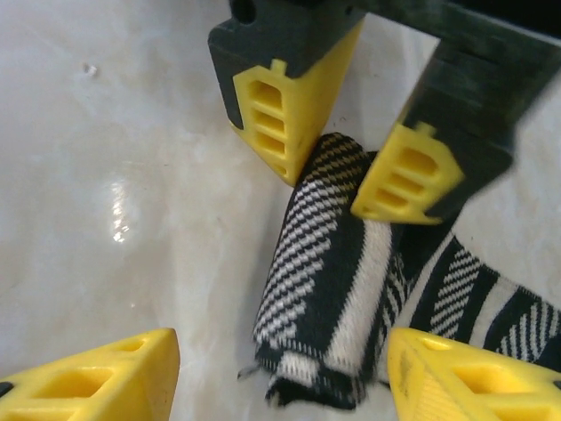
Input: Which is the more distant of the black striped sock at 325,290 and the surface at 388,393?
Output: surface at 388,393
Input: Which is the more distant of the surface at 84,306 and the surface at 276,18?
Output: surface at 84,306
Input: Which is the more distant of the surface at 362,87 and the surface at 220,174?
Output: surface at 362,87
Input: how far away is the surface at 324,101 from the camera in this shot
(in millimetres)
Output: 118
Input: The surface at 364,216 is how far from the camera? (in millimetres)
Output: 120
